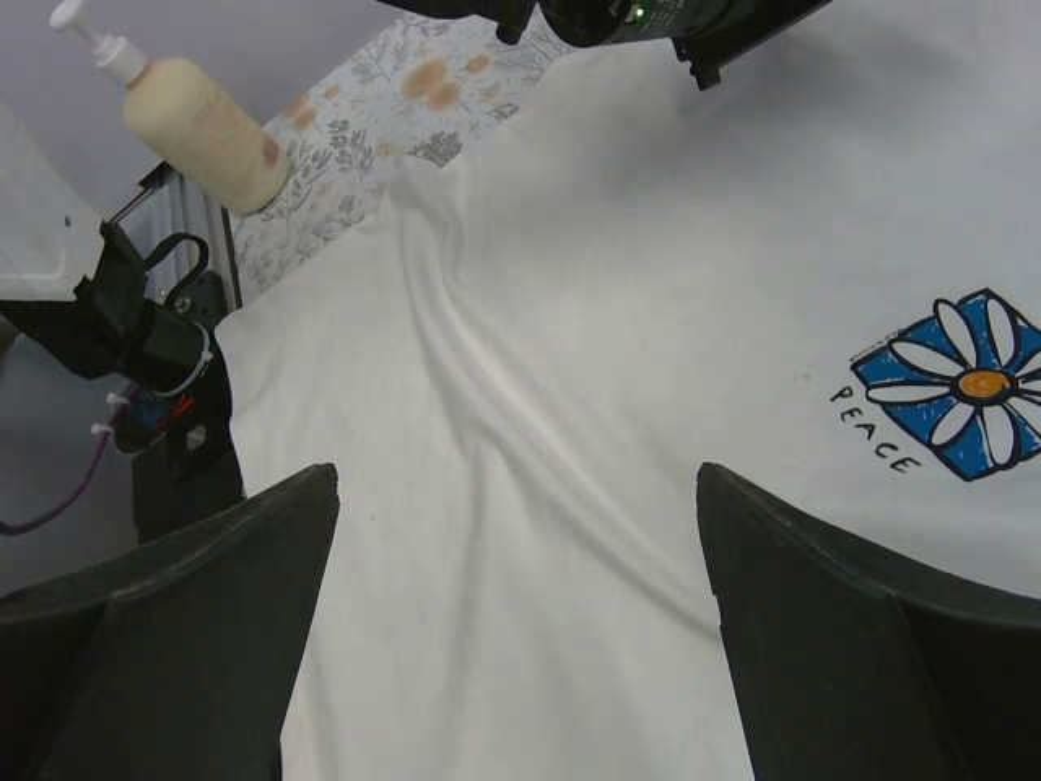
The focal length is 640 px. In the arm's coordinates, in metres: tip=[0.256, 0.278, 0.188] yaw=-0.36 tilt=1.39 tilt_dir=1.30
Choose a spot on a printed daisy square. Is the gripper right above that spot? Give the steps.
Printed daisy square: at (955, 378)
Going straight down, the gripper lands at: (679, 603)
Offset right in the image ≈ 0.128 m
Offset up in the image ≈ 0.082 m
Image right, in the arm's axes = (cos(yaw), sin(yaw)) = (cos(-0.36), sin(-0.36)) = (0.936, -0.352)
Image up, in the arm's axes = (-sin(yaw), cos(yaw)) = (0.352, 0.936)
Move = offset right × image right + offset up × image up = 0.128 × (0.936, -0.352) + 0.082 × (0.352, 0.936) = (0.149, 0.032) m
Goal = tip + move = (0.256, 0.278) + (0.149, 0.032) = (0.405, 0.310) m
Length of the move = √(0.149² + 0.032²) = 0.152 m
Lined up (within 0.02 m)? 0.152 ≥ 0.02, so no
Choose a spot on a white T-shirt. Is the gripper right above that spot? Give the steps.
White T-shirt: at (771, 275)
Going straight down, the gripper lands at: (679, 603)
Offset right in the image ≈ 0.066 m
Offset up in the image ≈ 0.159 m
Image right, in the arm's axes = (cos(yaw), sin(yaw)) = (cos(-0.36), sin(-0.36)) = (0.936, -0.352)
Image up, in the arm's axes = (-sin(yaw), cos(yaw)) = (0.352, 0.936)
Move = offset right × image right + offset up × image up = 0.066 × (0.936, -0.352) + 0.159 × (0.352, 0.936) = (0.118, 0.126) m
Goal = tip + move = (0.256, 0.278) + (0.118, 0.126) = (0.374, 0.404) m
Length of the move = √(0.118² + 0.126²) = 0.173 m
Lined up (within 0.02 m)? 0.173 ≥ 0.02, so no
